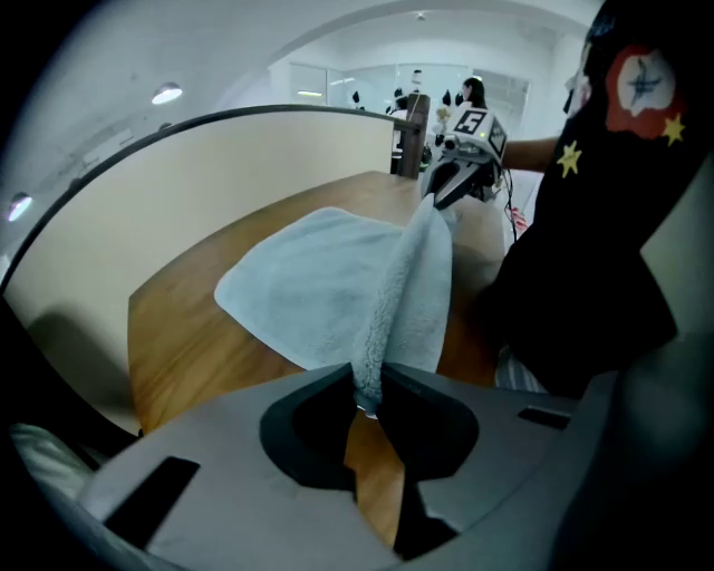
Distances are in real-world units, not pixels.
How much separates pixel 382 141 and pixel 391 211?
22.82 inches

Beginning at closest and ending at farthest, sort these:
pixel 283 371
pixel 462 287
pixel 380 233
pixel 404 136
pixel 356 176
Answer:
pixel 283 371 → pixel 462 287 → pixel 380 233 → pixel 356 176 → pixel 404 136

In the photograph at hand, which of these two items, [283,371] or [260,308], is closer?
[283,371]

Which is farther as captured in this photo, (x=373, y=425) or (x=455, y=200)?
(x=455, y=200)

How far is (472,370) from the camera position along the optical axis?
15.5cm

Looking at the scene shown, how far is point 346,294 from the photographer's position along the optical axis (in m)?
0.220

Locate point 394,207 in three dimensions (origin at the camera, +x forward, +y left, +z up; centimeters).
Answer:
(42.5, -9.2, 20.4)

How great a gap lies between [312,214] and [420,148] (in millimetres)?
1303

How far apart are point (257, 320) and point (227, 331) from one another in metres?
0.046

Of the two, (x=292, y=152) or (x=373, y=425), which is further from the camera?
(x=292, y=152)

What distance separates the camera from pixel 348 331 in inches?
7.33

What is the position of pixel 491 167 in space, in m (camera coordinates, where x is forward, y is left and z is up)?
(0.198, -0.212, 0.188)

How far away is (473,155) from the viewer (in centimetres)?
20.6

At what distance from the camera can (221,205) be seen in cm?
32.9

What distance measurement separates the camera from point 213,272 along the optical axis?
0.249 meters

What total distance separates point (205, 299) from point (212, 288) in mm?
23

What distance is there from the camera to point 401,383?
0.256 feet

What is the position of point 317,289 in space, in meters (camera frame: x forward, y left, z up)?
(0.225, 0.059, -0.008)

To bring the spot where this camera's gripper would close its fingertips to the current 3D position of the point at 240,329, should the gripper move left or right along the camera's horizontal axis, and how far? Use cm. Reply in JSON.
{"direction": "left", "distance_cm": 16.2}

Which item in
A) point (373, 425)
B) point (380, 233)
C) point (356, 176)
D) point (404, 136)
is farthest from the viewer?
point (404, 136)

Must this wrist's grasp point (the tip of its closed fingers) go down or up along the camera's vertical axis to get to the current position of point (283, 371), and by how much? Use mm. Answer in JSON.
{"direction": "down", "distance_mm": 41}

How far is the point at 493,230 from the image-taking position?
376mm

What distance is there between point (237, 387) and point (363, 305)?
0.577ft

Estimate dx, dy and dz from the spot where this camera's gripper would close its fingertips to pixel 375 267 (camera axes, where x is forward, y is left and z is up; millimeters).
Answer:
(147, -15, 79)

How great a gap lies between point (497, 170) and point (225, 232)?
583mm

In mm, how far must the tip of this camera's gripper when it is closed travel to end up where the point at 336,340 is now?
79

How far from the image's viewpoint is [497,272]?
0.263 meters
